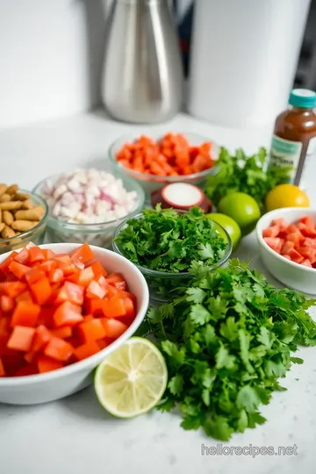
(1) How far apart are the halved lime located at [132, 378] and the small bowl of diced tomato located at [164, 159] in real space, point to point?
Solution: approx. 33.5 cm
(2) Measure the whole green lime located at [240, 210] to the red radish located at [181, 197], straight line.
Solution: approx. 6.2 cm
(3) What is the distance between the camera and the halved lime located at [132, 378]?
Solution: approx. 54.3 cm
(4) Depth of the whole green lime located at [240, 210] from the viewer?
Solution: approx. 71.8 cm
